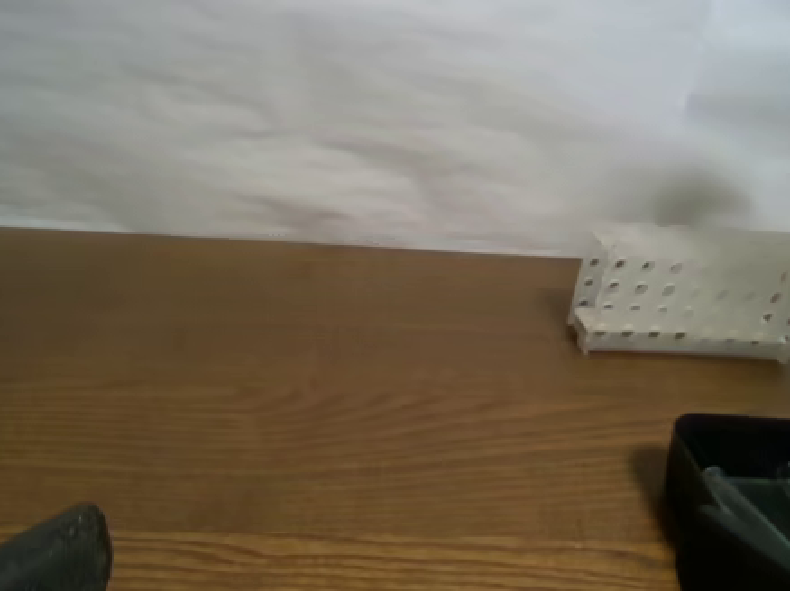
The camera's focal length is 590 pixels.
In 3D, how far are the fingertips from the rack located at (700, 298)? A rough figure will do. 439 millimetres
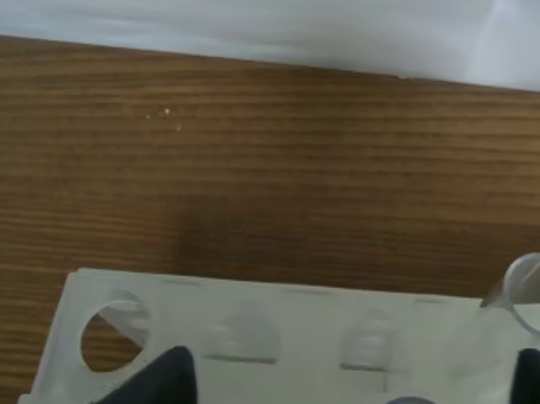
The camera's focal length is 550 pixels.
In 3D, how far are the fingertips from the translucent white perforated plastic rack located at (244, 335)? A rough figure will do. 43 millimetres
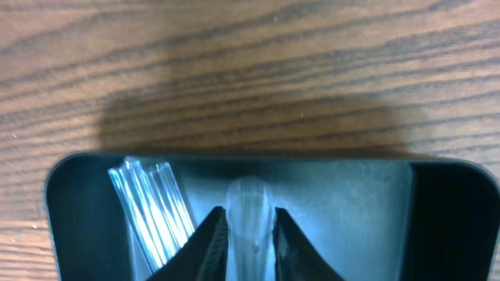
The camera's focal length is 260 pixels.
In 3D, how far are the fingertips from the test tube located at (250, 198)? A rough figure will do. 47 millimetres
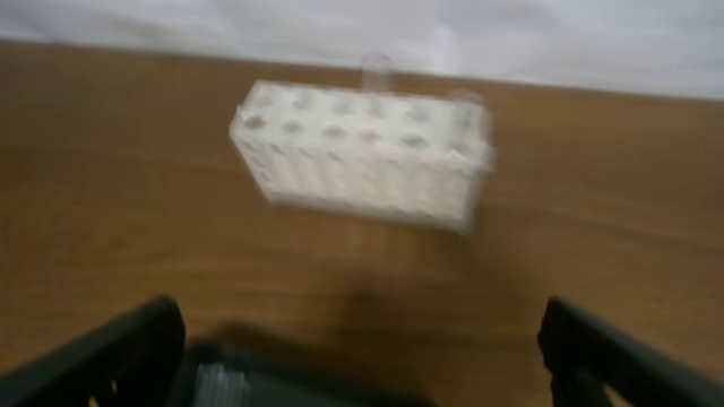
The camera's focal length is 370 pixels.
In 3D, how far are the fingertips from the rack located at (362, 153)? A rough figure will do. 185 millimetres
